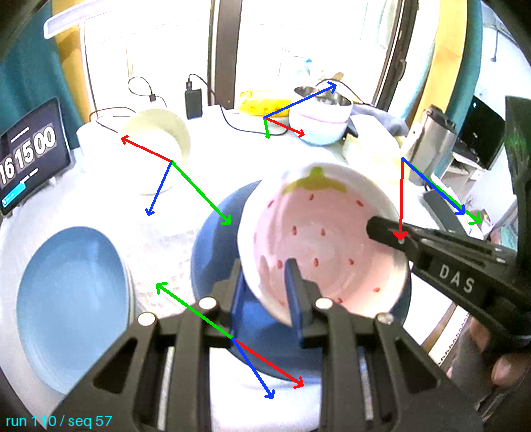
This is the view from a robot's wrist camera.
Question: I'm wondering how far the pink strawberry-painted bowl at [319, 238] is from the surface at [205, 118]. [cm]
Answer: 36.1

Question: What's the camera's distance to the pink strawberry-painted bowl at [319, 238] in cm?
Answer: 16.8

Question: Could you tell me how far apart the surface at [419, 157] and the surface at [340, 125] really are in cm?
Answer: 18.2

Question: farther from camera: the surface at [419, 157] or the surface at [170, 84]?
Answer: surface at [170, 84]

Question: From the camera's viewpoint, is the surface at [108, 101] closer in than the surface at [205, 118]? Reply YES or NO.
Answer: NO

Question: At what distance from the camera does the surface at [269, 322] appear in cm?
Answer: 11.0

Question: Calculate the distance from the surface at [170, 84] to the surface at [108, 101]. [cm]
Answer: 62.2

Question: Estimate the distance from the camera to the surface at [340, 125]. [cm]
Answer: 32.9

